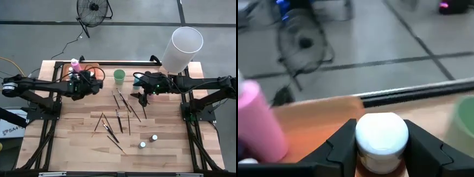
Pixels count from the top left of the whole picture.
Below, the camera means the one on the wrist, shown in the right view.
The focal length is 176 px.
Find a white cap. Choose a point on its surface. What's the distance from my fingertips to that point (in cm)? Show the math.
Where the fingertips would meet: at (378, 129), depth ≈ 11.0 cm
White cap: at (381, 135), depth ≈ 8.7 cm
Forward = object depth - fingertip depth = 8.7 - 11.0 = -2.3 cm
Right of the fingertips ≈ 0.0 cm
Down from the fingertips ≈ -0.1 cm
Distance = √(forward² + right² + down²) = √((-2.3)² + 0.0² + (-0.1)²) = 2.3 cm
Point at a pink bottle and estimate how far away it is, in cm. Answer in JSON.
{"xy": [246, 113], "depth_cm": 20.0}
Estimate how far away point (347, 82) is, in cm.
172.8
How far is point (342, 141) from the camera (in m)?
0.074
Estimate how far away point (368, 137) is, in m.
0.086
